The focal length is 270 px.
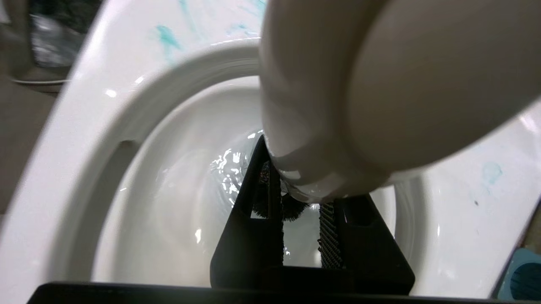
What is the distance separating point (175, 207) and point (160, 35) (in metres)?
0.199

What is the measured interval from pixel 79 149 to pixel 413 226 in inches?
11.44

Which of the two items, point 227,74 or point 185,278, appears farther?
point 185,278

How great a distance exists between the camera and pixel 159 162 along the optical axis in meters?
0.301

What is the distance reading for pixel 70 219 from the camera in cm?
22.1

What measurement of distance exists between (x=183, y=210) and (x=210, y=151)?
3.19 inches

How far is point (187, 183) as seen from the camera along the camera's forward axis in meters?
0.337

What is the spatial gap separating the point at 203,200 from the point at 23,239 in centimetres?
17.8

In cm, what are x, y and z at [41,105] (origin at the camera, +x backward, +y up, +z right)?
(-54.6, 9.5, -46.8)

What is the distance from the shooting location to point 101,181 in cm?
24.0

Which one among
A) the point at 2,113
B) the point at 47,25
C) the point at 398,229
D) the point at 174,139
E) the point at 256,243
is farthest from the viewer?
the point at 2,113

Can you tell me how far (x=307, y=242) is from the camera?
34.1cm

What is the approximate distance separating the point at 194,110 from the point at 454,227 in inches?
10.20

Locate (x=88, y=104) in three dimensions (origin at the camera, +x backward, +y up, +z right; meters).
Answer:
(-0.222, 0.040, -0.151)

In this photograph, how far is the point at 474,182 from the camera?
8.25 inches

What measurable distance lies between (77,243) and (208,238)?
0.152 m

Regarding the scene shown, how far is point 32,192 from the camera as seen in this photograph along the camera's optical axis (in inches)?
8.45

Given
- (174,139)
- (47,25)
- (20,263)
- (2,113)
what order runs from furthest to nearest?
(2,113) > (47,25) > (174,139) > (20,263)

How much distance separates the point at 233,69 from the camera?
261mm

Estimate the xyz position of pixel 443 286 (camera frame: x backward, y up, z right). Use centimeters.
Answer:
(-20.6, -10.4, 13.2)

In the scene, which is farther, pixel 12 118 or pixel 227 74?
pixel 12 118

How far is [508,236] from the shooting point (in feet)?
0.676
